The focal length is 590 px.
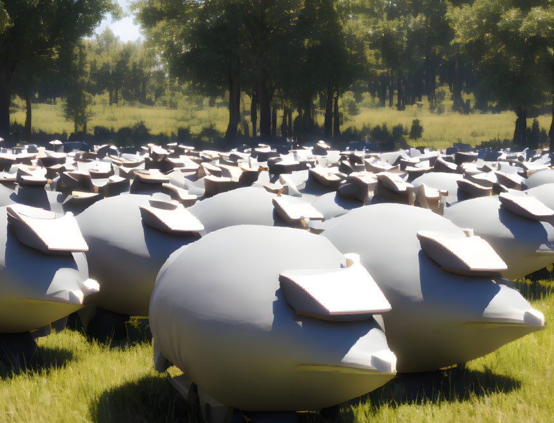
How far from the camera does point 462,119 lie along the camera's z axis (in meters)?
58.5

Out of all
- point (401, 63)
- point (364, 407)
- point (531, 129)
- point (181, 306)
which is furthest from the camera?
point (401, 63)

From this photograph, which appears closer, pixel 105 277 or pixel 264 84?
pixel 105 277

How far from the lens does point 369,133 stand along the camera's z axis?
51877 mm

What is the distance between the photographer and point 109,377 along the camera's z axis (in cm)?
522

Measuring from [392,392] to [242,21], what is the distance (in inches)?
1304

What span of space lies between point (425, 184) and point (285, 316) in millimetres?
6616

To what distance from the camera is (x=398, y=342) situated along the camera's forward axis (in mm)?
4809

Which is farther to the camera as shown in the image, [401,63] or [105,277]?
[401,63]

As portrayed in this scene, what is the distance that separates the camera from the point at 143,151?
25892 mm

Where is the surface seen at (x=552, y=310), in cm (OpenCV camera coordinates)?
(346, 124, 781)

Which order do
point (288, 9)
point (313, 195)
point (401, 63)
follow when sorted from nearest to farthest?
point (313, 195)
point (288, 9)
point (401, 63)

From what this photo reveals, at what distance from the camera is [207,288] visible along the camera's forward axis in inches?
154

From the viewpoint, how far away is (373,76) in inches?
2252

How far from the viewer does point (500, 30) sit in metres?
33.4

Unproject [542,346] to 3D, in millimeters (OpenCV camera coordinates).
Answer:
(2712, 1375, 6355)

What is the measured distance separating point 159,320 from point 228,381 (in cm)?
74

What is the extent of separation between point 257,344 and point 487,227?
4.67 metres

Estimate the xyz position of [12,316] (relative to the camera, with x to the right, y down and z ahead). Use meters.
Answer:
(-2.34, 0.93, 5.16)

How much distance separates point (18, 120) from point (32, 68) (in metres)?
33.2

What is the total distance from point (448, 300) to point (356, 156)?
1007 cm

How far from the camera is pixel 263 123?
39.3m

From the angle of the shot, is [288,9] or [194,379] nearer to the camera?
[194,379]
